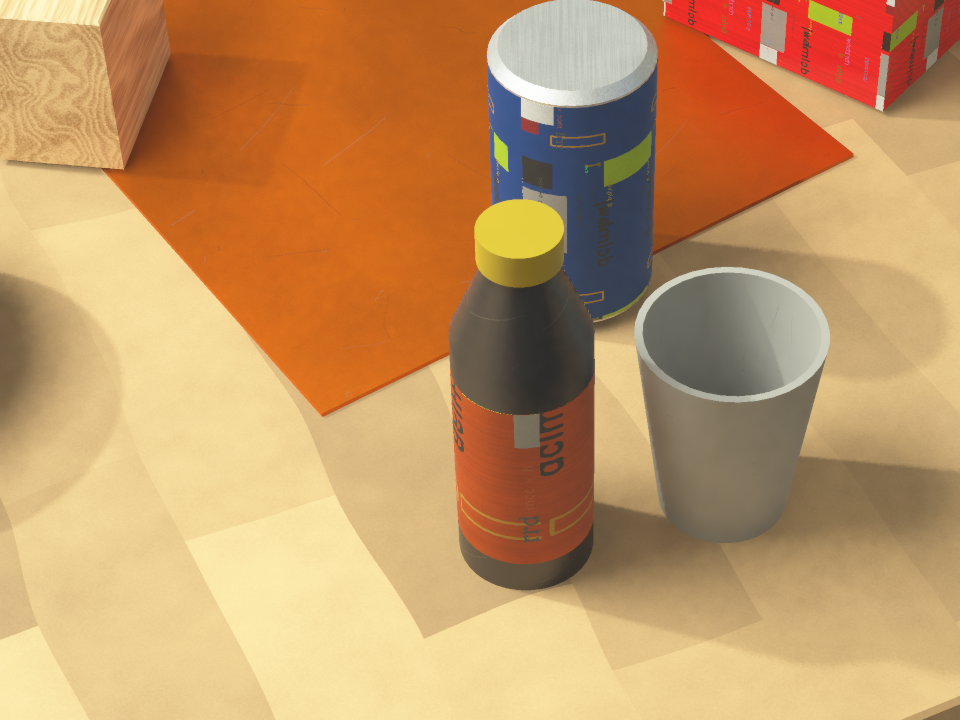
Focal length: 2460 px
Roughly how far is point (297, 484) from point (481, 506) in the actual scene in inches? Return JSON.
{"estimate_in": 3.8}

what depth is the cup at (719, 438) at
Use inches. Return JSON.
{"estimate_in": 34.6}

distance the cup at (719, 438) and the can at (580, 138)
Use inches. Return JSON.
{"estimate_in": 5.4}

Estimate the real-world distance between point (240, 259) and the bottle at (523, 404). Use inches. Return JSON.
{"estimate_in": 9.5}

